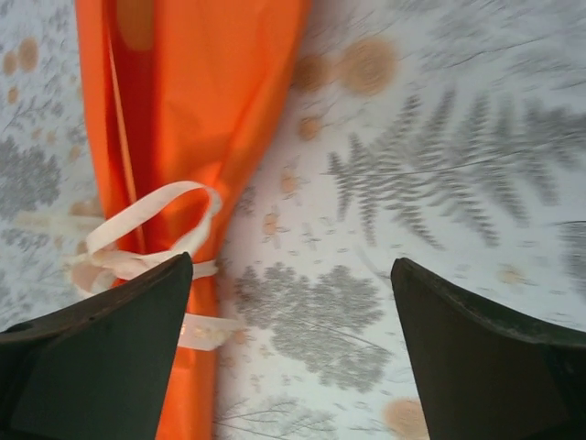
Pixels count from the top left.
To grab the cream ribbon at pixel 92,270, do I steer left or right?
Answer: left
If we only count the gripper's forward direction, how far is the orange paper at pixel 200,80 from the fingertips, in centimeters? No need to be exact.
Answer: approx. 14 centimeters
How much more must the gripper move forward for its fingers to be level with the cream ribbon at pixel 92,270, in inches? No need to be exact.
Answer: approx. 2 inches
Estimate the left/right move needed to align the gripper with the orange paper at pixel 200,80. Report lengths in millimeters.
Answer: 62 millimeters left
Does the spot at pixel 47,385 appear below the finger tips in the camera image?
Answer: yes
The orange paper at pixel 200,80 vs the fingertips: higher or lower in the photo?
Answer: higher
